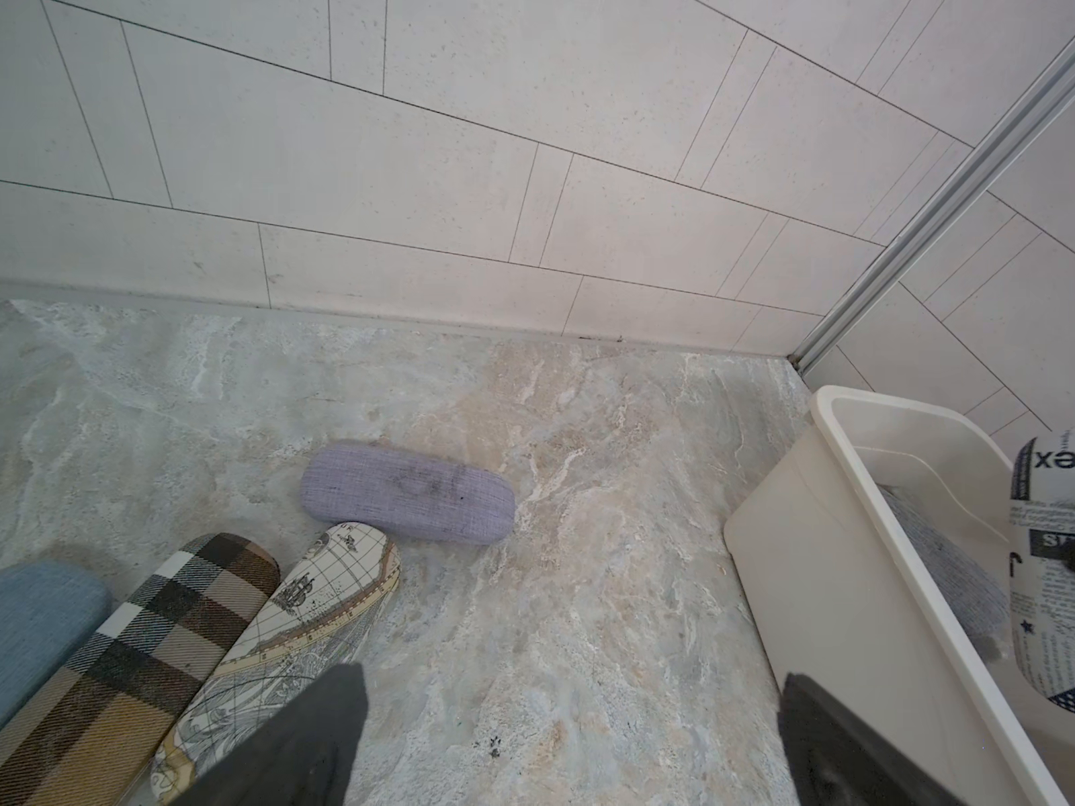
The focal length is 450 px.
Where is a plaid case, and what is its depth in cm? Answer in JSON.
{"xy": [74, 748], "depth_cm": 20.5}
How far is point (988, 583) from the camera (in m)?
0.416
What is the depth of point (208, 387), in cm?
36.8
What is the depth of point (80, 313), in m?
0.368
